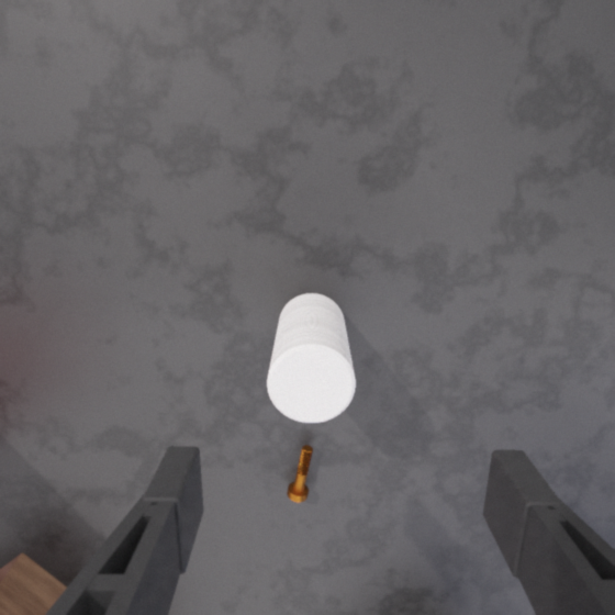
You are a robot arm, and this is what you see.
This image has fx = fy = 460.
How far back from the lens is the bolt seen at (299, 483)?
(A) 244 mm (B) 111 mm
A
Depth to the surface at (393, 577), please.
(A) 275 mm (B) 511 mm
A
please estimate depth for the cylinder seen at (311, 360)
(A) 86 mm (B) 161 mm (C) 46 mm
B
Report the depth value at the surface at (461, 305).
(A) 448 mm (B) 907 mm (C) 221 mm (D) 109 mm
C
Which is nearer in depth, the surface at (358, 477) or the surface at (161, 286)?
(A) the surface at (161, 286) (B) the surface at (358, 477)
A
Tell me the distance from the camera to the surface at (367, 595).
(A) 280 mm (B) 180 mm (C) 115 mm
A
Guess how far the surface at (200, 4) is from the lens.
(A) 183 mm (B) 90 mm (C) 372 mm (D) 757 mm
A
